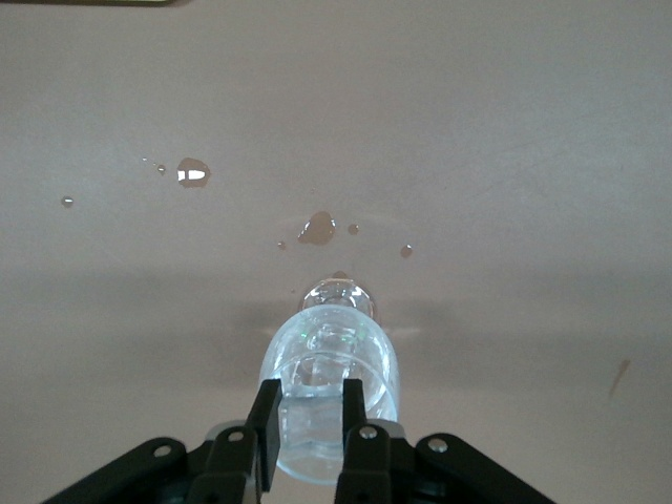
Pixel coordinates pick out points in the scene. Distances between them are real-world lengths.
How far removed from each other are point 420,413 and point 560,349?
14.3cm

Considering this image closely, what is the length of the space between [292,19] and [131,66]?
0.151 meters

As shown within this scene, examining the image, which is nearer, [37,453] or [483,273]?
[483,273]

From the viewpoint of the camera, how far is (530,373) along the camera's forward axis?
14.82 inches

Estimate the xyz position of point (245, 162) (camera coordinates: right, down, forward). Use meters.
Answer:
(-0.084, -0.083, 0.368)

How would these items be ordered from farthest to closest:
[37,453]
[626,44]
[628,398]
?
[37,453] > [628,398] > [626,44]

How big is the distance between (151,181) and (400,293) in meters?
0.251

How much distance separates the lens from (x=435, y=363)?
379 mm

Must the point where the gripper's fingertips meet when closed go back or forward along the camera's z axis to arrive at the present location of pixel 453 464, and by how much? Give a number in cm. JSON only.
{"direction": "back", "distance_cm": 6.4}

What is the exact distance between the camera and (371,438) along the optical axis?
113 mm

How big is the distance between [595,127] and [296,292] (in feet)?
1.000

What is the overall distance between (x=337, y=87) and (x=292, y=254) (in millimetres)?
154

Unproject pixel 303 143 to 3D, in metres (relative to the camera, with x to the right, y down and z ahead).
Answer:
(-0.031, -0.099, 0.365)

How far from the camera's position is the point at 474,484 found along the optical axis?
0.093 meters

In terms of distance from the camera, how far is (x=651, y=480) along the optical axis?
383 millimetres

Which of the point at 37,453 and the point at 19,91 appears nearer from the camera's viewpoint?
the point at 19,91

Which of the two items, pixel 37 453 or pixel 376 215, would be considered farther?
pixel 37 453

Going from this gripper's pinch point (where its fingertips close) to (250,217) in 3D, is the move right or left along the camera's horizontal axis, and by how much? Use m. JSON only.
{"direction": "left", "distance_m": 0.070}

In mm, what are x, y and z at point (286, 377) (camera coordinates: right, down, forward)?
(-23, 53, 175)

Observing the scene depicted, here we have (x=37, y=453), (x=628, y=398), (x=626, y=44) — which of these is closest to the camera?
(x=626, y=44)

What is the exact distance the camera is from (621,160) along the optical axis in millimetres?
357

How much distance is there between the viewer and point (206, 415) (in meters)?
0.390

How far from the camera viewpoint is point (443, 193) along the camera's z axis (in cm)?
36.5

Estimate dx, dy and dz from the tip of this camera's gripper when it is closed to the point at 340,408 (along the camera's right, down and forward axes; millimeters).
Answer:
(12, 4, 3)

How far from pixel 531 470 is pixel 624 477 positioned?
0.284ft

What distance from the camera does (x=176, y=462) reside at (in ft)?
0.347

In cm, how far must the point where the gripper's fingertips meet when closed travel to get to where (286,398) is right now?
1.2
